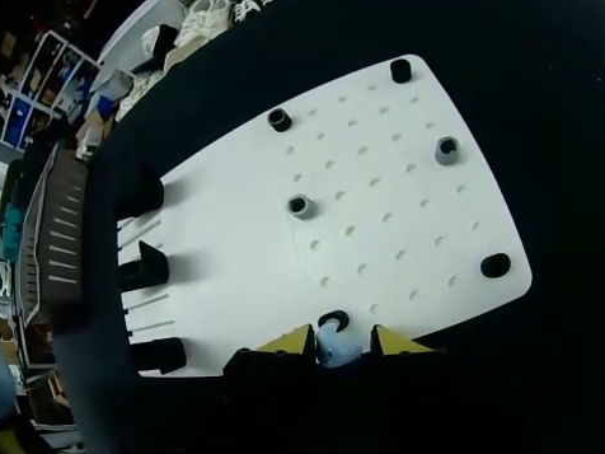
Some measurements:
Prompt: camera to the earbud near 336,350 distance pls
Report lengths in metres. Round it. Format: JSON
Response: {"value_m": 0.08}

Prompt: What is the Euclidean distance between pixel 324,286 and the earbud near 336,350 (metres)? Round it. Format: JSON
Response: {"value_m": 0.05}

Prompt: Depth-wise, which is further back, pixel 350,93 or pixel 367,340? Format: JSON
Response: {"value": "pixel 350,93"}

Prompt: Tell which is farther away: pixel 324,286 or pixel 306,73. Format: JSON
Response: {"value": "pixel 306,73"}

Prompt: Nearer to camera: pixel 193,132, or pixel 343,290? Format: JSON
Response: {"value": "pixel 343,290"}

